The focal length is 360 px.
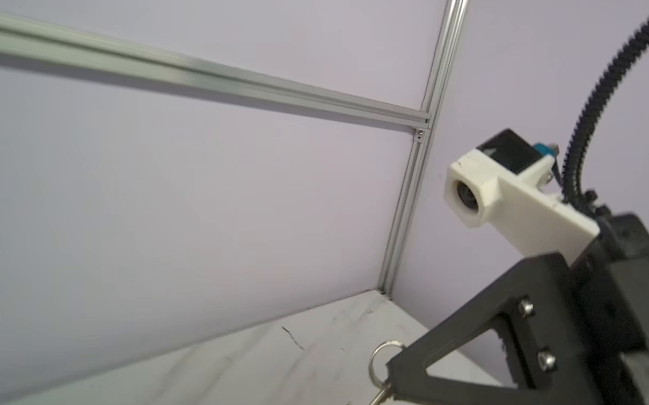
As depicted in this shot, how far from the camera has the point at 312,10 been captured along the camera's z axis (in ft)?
1.830

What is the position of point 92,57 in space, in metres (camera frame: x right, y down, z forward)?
(-0.231, -0.134, 0.411)

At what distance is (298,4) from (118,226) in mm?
371

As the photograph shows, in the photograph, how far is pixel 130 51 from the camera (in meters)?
0.424

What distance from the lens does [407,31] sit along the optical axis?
683mm

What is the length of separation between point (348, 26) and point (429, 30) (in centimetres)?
20.7

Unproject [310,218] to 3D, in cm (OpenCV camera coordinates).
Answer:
(-2.5, 3.0, 69.1)

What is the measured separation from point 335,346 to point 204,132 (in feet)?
1.291

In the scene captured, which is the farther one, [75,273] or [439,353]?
[75,273]

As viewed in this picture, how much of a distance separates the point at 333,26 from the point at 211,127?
23.7cm

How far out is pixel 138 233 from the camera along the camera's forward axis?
1.694ft

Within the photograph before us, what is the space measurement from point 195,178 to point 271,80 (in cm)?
16.7

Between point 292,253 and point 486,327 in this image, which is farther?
point 292,253

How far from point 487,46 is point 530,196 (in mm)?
626

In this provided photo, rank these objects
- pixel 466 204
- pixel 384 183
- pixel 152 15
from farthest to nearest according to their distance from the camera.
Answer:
pixel 384 183
pixel 152 15
pixel 466 204

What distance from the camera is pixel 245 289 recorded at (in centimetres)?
65.2

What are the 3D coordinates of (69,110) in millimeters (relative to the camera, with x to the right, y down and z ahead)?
(-270, -89, 435)

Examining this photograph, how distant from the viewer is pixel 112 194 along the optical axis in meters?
0.484

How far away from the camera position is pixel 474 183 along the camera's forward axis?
0.616 ft

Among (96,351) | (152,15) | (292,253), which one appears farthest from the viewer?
(292,253)

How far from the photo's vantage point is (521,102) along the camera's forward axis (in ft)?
2.120

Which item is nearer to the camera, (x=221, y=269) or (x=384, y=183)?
(x=221, y=269)

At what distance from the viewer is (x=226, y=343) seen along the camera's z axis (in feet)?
1.995
